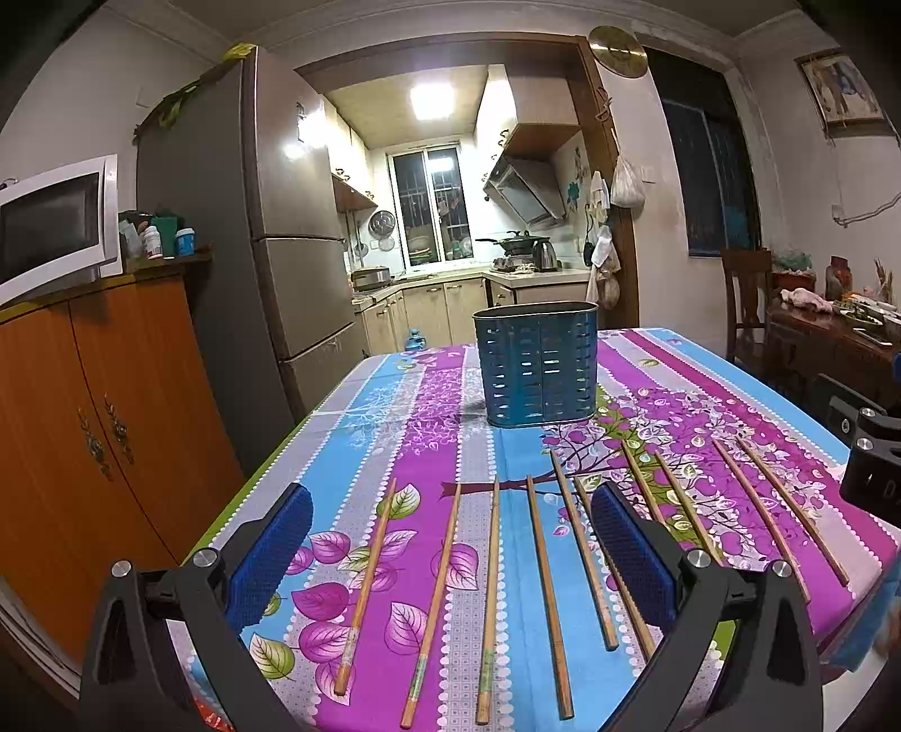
What's the minimum gripper opening that fits around the blue slotted utensil holder located at (535, 364)? Answer in cm. No need to be exact. Number only.
15

What is the distance between the camera and the flowered cloth located at (428, 406)? Answer in cm. No need to be exact. Number only.
53

Compare the depth of the grey fridge located at (282, 237) and the blue slotted utensil holder located at (535, 364); which is closer to the camera?
blue slotted utensil holder

